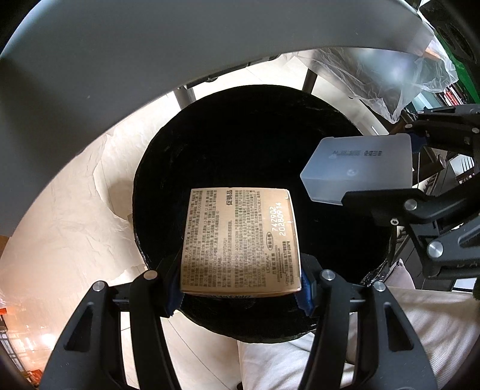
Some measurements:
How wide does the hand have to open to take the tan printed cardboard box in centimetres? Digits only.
5.2
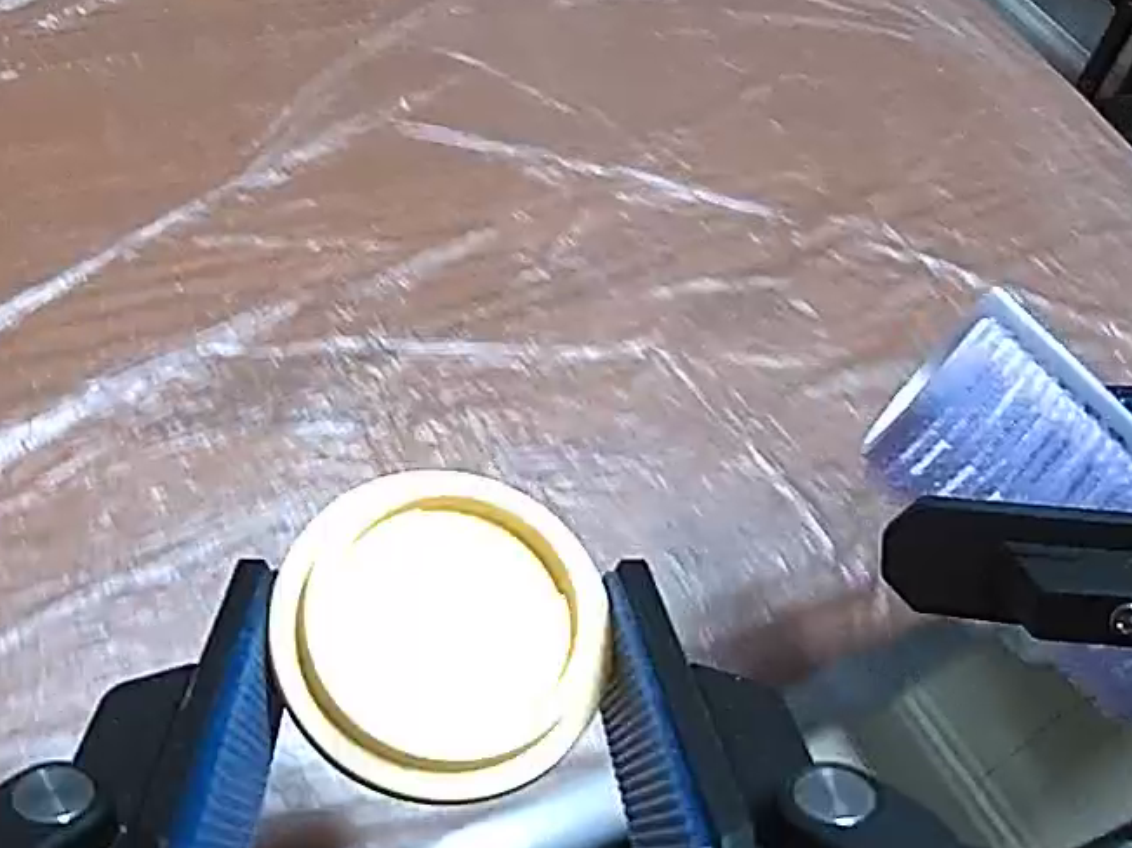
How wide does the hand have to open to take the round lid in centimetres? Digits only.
3.4
